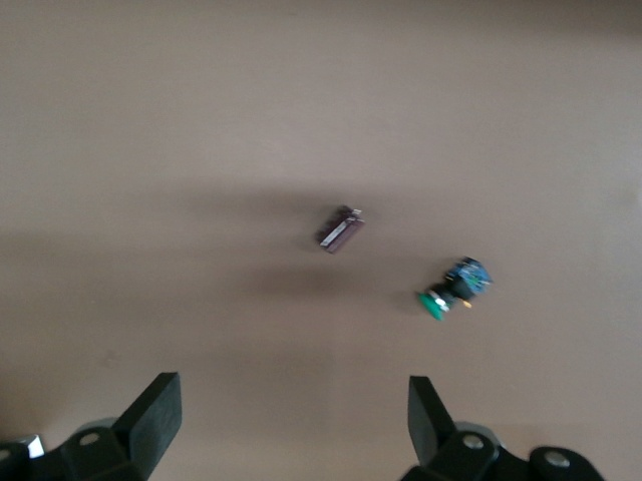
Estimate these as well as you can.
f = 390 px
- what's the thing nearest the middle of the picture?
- It's a small dark rectangular block with a pale strip along one side.
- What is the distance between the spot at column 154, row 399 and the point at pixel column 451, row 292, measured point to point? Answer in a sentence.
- Between the spot at column 154, row 399 and the point at pixel column 451, row 292, the distance is 38.0 cm.
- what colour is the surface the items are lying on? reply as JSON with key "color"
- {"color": "beige"}
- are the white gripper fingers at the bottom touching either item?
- No, and the fingers are black, not white.
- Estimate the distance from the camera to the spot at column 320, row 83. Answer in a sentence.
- By my estimate, the spot at column 320, row 83 is 41.9 cm from the camera.
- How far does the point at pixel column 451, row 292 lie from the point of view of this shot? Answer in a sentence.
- The point at pixel column 451, row 292 has a depth from the camera of 44.8 cm.
